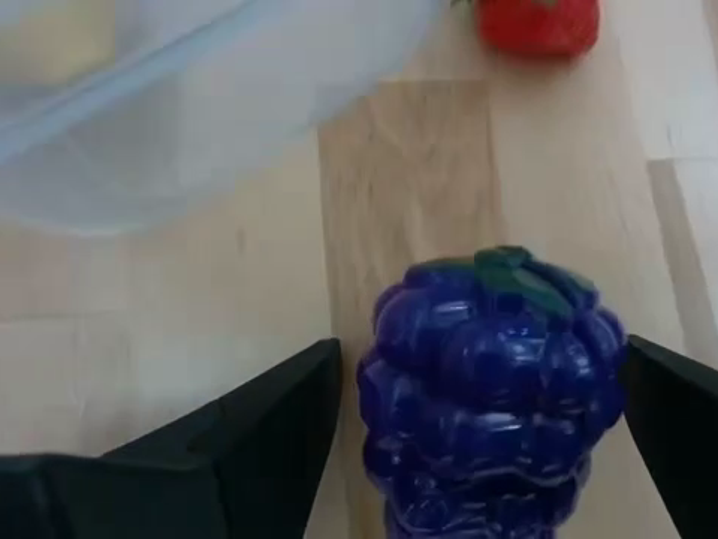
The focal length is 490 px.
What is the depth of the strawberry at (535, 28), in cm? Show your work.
Real span ≈ 3.1 cm
Edge pixels: (479, 28), (599, 28)
Span in pixels = 599 - 479 = 120 px
Distance from the camera = focal length × real span / span in pixels = 490 × 3.1 / 120 = 12.7 cm
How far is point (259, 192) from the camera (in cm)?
11.8
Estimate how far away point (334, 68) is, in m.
0.128
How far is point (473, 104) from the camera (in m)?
0.132
